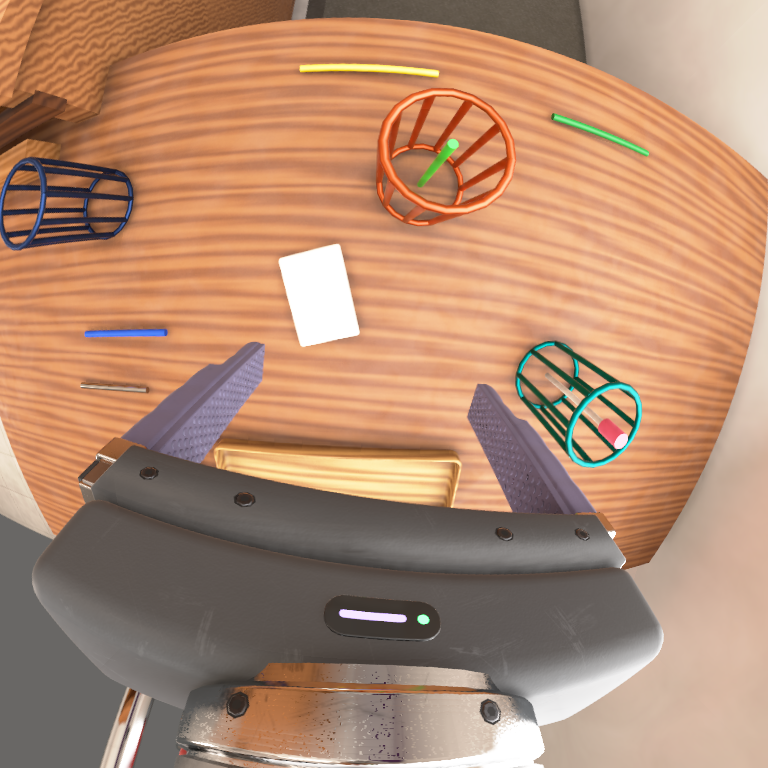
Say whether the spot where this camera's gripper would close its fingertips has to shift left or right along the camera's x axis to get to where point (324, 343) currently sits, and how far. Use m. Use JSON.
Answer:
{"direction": "left", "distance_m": 0.050}

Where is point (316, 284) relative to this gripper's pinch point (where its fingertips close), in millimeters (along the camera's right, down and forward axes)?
(-54, -91, 106)

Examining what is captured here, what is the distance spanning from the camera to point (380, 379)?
35.9 cm

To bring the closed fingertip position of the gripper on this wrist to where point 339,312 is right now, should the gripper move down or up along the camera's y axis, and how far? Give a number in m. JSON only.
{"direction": "up", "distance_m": 0.066}

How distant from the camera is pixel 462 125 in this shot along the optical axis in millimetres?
263

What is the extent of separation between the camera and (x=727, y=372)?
0.371 metres

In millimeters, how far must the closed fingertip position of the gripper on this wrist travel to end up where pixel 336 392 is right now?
161

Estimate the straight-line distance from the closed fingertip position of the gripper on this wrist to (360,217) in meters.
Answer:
0.176

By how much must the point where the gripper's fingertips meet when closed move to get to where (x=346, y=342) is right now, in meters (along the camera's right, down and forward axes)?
(-0.028, -0.039, 0.135)

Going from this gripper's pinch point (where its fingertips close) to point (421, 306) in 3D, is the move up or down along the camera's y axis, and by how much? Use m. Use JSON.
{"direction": "up", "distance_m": 0.073}

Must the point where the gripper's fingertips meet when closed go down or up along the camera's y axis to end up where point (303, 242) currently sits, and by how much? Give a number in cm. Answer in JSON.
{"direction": "up", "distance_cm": 13.1}

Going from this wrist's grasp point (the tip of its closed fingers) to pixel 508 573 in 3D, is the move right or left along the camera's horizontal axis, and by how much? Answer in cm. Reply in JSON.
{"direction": "right", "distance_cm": 3.5}

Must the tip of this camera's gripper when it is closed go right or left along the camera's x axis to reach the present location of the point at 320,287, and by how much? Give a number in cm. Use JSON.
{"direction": "left", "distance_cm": 5.1}

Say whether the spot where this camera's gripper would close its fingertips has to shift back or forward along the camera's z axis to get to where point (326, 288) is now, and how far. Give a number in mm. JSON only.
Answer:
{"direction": "forward", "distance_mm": 108}

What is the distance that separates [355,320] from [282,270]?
0.085 m

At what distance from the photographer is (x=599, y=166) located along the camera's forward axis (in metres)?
0.273

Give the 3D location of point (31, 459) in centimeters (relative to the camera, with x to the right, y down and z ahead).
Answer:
(-64.0, 13.7, 39.7)

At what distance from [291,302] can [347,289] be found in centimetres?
5.5

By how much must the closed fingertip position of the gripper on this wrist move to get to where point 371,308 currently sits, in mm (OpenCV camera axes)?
(-3, -71, 123)

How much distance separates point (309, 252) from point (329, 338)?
0.085 m
